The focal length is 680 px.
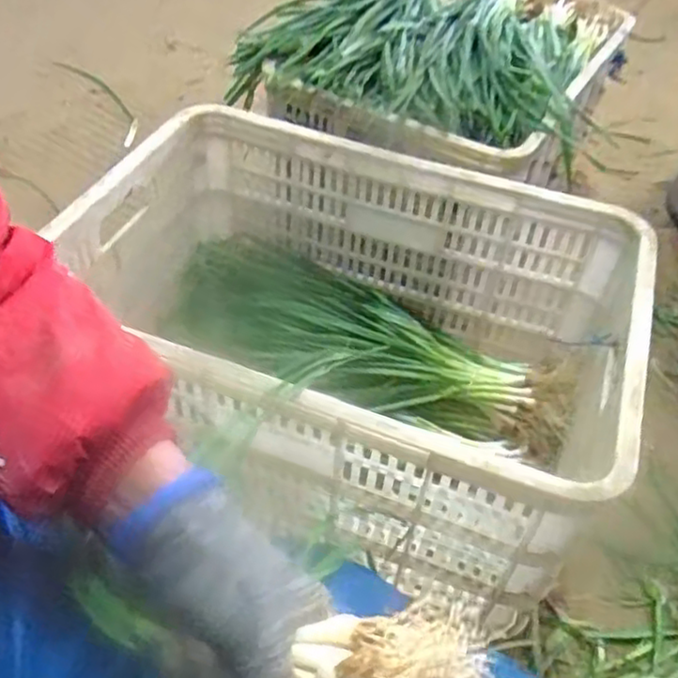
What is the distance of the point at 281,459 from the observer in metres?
0.687

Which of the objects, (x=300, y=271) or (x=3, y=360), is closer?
(x=3, y=360)

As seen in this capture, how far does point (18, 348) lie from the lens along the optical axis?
311 millimetres

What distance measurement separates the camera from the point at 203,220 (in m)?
1.047

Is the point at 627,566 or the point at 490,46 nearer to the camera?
the point at 627,566

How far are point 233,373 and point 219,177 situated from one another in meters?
0.478

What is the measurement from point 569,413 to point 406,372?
21.2 centimetres

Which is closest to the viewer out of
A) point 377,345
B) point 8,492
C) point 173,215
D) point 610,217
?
point 8,492

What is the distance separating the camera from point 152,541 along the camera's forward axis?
0.314 metres

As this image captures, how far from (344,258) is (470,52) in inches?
14.41

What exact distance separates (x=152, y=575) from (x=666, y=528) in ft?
2.691

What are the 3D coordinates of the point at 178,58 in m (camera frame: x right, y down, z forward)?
(-0.424, -0.742, 1.812)

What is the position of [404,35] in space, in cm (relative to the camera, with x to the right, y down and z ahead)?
(9.7, -45.1, 101.6)

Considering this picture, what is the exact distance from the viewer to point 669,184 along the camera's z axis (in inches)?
62.22

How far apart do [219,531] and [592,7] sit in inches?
55.68

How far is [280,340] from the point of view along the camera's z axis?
0.979m

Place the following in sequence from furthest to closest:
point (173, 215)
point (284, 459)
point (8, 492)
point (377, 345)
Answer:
point (173, 215), point (377, 345), point (284, 459), point (8, 492)

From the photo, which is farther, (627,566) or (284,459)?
(627,566)

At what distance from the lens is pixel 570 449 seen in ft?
2.776

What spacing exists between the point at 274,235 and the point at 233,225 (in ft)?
0.213

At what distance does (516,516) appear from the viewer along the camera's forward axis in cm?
61.4

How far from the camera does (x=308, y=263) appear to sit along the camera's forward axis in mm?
1042

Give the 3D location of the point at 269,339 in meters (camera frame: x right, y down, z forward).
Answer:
(-0.101, 0.001, 0.984)
